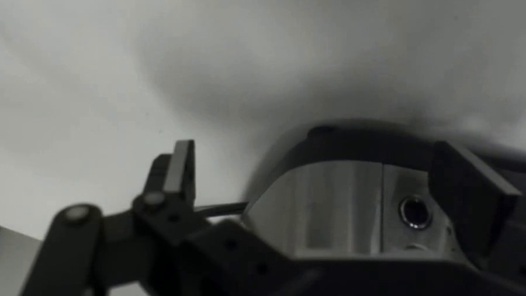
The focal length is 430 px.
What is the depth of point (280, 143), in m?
0.207
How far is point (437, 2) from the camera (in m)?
0.127
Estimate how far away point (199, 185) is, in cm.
26.4
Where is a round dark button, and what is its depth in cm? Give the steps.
Position in the image: (414, 213)
Opposite edges: (407, 198), (421, 228)
Size in pixels = sqrt((421 - 407)**2 + (228 - 198)**2) = 33 px
True size ~ 1.1 cm
Depth = focal length * true size / size in pixels = 430 * 1.1 / 33 = 14.3 cm
